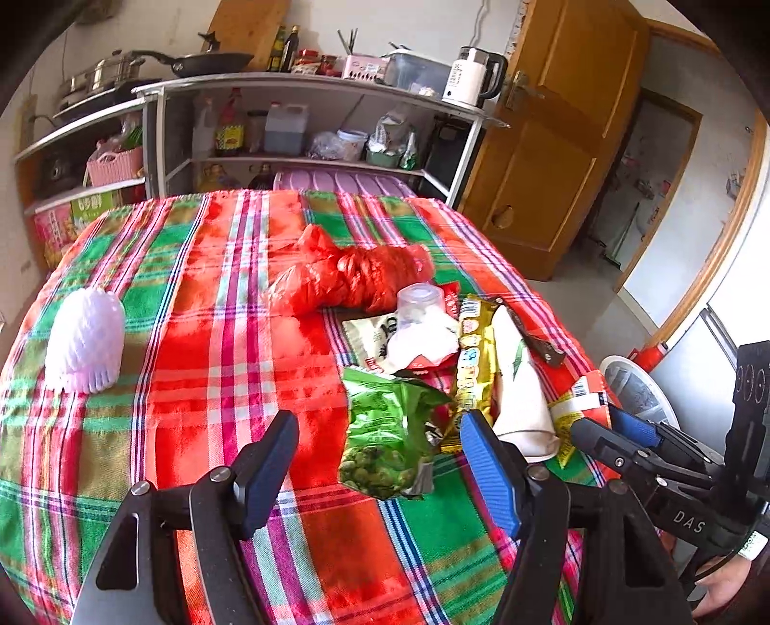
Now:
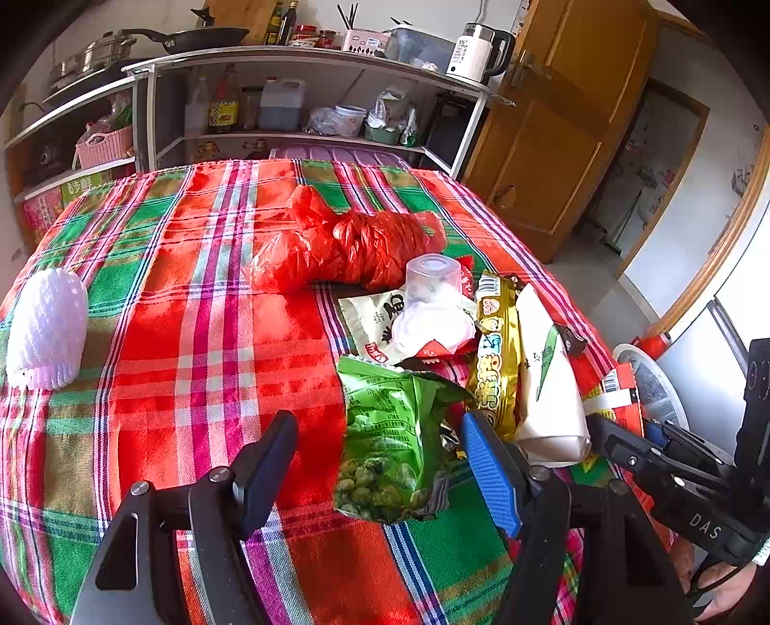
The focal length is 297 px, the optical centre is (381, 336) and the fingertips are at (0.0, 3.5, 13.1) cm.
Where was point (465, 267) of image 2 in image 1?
[451, 292]
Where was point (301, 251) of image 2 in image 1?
[311, 281]
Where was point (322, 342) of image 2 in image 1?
[329, 357]
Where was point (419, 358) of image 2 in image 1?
[410, 370]
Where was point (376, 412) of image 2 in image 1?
[373, 411]
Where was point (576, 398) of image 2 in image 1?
[540, 400]
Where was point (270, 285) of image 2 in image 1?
[286, 309]
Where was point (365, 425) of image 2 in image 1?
[365, 422]
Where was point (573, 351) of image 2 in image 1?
[553, 362]
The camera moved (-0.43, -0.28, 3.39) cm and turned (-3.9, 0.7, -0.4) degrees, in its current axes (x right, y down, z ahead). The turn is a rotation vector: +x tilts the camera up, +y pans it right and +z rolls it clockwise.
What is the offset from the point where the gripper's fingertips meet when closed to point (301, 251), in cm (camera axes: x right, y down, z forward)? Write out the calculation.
Same point in image 1: (311, 281)
Lens distortion: small
With the camera's turn undone = (311, 281) rotated by (3.9, -0.7, 0.4) degrees = (307, 259)
Shift in y = 259 - 251 = 8 px, too small to triangulate
Depth by eye ≈ 15.7 cm
Right of the camera ≈ -4.5 cm
Down from the camera ≈ -4.8 cm
From the fingertips = (right, down, depth) - fingertips = (-4.5, -4.8, 15.7) - (0.0, 3.5, 13.1) = (-4.5, -8.3, 2.6) cm
Would closing now pinch that exact spot? no
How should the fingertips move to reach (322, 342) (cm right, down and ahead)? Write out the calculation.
Same point in image 1: (329, 357)
Lens distortion: small
With the camera's turn undone = (329, 357) rotated by (3.9, -0.7, 0.4) degrees = (325, 336)
Shift in y = 336 - 342 = -6 px, too small to triangulate
Depth by eye ≈ 16.0 cm
Right of the camera = (x - centre x) · depth / focal length = (322 - 381) · 16.0 / 297 = -3.2 cm
Down from the camera = (y - centre y) · depth / focal length = (342 - 336) · 16.0 / 297 = 0.3 cm
From the fingertips = (right, down, depth) - fingertips = (-3.2, 0.3, 16.0) - (0.0, 3.5, 13.1) = (-3.2, -3.2, 2.9) cm
Would closing now pinch that exact spot? no
